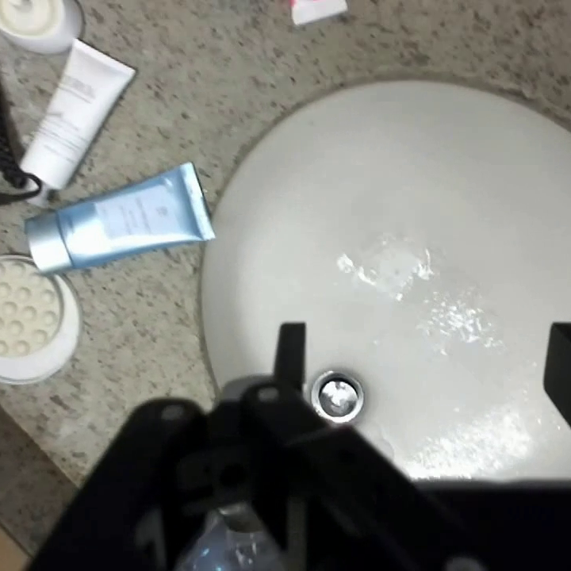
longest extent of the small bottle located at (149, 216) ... 12.1 centimetres
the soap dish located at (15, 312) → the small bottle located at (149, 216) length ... 11.8 centimetres
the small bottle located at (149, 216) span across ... 4.4 centimetres
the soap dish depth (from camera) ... 40.8 centimetres
